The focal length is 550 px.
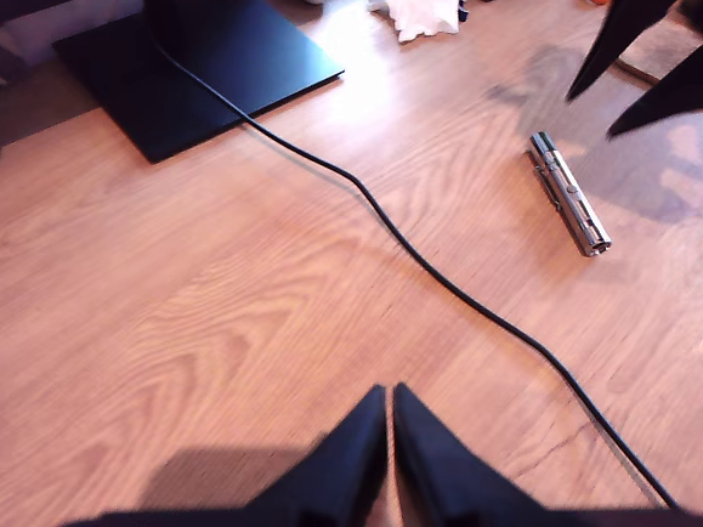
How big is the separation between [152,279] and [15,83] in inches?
9.74

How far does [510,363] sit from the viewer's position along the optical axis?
0.320 meters

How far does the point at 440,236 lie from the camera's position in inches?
14.89

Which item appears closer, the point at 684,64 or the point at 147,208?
the point at 684,64

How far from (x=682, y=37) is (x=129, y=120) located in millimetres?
502

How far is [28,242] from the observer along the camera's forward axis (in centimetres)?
37.2

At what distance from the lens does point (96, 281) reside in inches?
13.93

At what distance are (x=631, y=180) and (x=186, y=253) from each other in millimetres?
328

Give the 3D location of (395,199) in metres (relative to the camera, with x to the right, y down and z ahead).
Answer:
(0.032, -0.046, 0.399)

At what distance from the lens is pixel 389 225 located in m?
0.379

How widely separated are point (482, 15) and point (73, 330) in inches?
18.11

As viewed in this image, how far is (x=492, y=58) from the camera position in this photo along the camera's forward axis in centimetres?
50.3

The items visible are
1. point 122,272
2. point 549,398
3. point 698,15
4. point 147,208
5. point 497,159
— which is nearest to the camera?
point 549,398

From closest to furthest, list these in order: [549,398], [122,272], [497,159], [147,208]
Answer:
[549,398] → [122,272] → [147,208] → [497,159]

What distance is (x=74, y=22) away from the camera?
1.626ft

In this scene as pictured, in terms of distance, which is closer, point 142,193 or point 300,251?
point 300,251

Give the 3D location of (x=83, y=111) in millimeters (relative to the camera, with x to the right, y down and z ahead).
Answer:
(-211, -120, 451)

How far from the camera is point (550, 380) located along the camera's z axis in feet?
1.029

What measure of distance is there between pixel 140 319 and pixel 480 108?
31.2 cm

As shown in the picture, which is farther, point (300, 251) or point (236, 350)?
point (300, 251)

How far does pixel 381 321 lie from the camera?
13.26 inches

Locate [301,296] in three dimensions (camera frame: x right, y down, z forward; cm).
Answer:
(-3.1, 2.1, 34.7)

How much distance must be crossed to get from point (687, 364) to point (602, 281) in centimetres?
7.1
